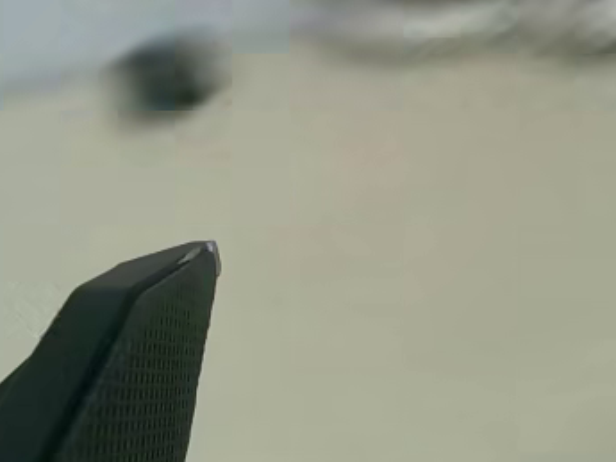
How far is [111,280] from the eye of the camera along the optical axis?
0.273ft

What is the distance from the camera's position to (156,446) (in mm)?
82

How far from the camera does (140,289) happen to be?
0.080 metres

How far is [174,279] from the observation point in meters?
0.089

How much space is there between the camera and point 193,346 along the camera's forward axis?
9.7cm

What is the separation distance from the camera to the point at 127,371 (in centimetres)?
7.5

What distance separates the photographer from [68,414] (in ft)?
0.214
